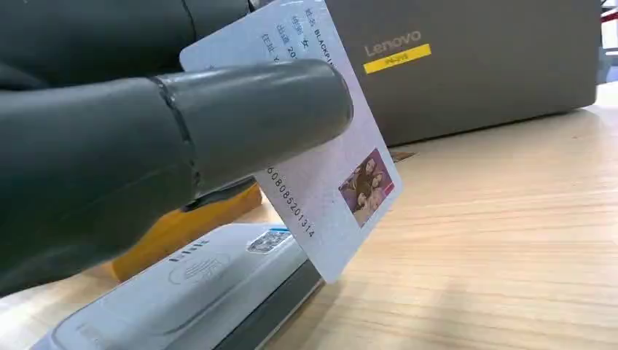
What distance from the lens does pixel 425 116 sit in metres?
0.380

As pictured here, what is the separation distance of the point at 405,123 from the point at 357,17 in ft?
0.445

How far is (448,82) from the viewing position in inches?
13.82

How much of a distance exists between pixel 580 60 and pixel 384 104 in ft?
0.651

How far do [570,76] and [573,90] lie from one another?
0.016m

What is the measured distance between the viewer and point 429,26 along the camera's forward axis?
0.325m

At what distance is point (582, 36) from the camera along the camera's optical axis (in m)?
0.302

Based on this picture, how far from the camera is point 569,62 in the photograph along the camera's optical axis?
1.036ft

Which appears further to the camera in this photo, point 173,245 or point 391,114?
point 391,114

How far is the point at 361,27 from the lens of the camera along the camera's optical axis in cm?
34.1

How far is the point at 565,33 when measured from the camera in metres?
0.303

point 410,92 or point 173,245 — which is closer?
point 173,245

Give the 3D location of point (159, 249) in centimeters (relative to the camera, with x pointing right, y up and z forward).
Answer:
(-13.1, -5.7, 26.0)

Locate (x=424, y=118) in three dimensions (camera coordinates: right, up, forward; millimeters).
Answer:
(132, 76, 382)

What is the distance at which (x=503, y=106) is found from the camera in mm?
352

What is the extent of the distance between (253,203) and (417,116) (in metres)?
0.221
